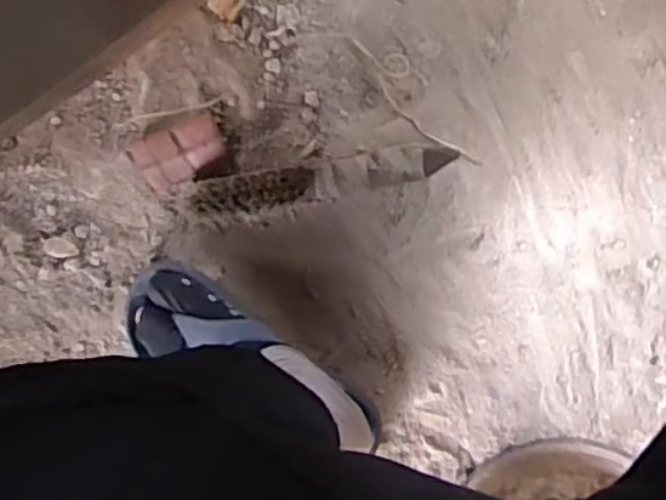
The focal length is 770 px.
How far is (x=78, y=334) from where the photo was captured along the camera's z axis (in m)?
0.73

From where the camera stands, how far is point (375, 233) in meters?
0.67

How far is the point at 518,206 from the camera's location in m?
0.66

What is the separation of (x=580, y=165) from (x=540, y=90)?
0.238 ft

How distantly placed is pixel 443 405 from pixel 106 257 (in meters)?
0.33

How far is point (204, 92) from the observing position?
66.7cm

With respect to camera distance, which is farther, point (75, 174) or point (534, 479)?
point (75, 174)

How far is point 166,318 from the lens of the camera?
672 millimetres

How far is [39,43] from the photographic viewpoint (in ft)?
1.43

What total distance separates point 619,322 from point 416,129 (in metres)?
0.25

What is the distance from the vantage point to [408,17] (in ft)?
2.10

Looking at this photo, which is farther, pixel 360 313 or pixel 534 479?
pixel 360 313

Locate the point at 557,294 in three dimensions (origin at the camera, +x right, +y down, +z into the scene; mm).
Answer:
(198, 39, 674)

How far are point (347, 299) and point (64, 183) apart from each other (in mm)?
272

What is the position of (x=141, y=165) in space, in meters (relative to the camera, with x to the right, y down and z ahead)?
(-0.166, -0.073, 0.680)

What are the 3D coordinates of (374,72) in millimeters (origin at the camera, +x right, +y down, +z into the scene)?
(35, -151, 656)

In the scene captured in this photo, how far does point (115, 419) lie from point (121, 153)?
42.6 centimetres

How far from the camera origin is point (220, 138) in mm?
671

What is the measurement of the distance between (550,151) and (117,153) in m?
0.38

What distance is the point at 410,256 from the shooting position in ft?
2.21
